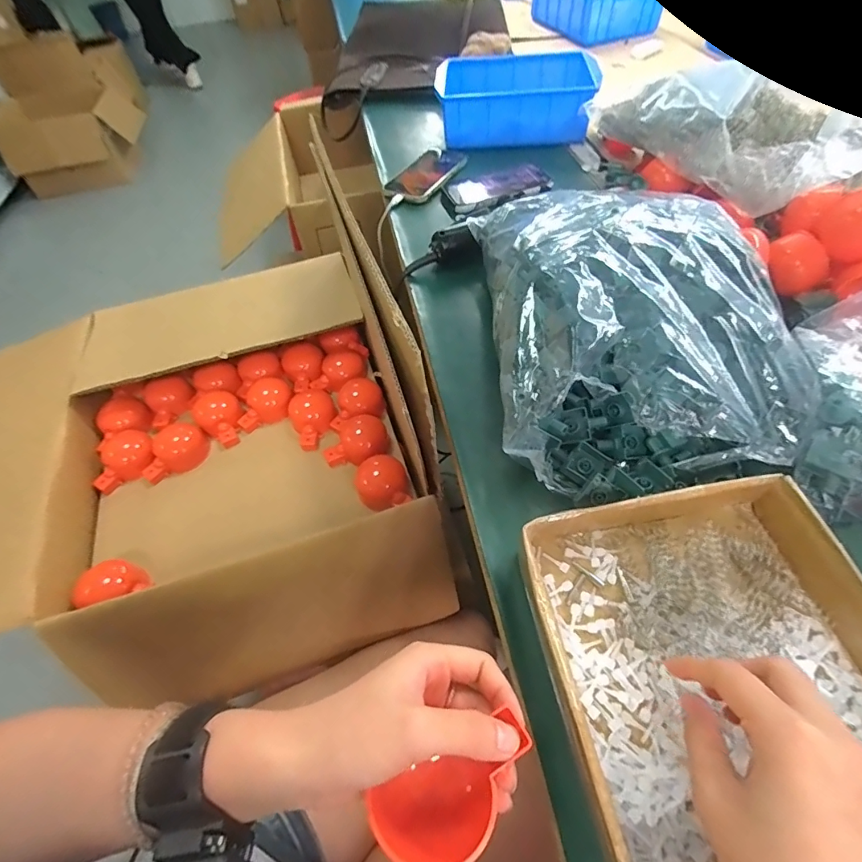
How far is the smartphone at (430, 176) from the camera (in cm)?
69.9
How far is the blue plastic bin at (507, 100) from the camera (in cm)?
75.0
